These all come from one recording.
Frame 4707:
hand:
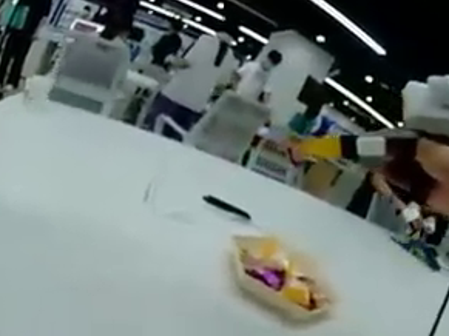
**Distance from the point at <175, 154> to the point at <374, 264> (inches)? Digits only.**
27.8

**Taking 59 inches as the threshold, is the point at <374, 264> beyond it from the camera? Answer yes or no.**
No.

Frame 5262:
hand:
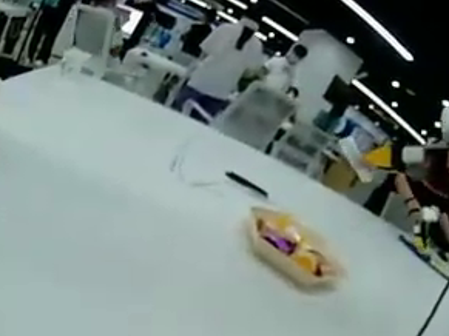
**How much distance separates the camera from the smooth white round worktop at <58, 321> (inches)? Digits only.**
9.3

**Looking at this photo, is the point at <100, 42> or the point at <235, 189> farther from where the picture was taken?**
point at <100, 42>

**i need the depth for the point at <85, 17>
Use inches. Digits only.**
69.2

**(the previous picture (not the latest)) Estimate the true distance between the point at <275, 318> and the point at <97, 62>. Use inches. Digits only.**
76.9

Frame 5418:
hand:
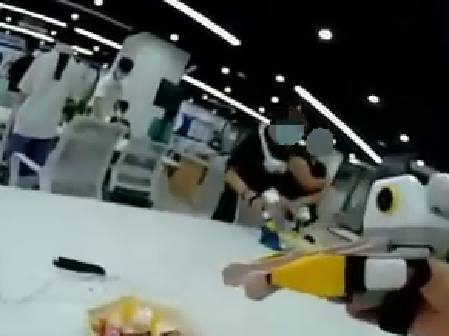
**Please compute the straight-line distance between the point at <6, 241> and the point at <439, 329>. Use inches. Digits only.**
31.1

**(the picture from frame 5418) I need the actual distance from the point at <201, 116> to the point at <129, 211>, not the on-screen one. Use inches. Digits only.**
186.3

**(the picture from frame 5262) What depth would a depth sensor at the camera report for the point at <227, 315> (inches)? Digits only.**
13.8

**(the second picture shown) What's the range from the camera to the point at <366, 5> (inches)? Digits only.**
144.4

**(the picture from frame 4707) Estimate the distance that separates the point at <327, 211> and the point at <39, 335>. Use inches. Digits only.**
46.8

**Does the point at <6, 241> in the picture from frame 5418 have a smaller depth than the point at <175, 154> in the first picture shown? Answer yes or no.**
Yes.

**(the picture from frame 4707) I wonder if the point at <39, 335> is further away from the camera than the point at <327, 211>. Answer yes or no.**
No.

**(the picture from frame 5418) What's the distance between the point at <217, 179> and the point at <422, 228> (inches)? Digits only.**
190.3

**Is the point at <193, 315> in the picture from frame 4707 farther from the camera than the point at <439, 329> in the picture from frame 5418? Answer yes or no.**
Yes.

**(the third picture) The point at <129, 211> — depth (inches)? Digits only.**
46.1

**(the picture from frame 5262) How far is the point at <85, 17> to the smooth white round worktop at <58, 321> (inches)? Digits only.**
79.1

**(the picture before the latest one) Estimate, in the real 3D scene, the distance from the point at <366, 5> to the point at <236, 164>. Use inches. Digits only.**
153.2

